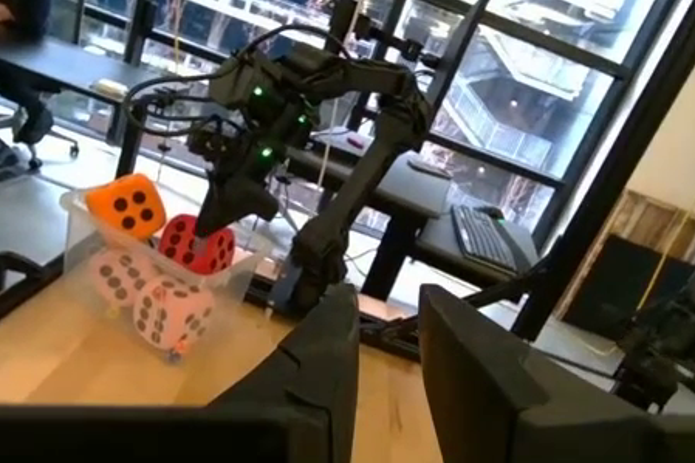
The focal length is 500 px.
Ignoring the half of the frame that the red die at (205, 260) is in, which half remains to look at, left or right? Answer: Right.
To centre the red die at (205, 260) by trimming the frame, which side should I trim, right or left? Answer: Right.
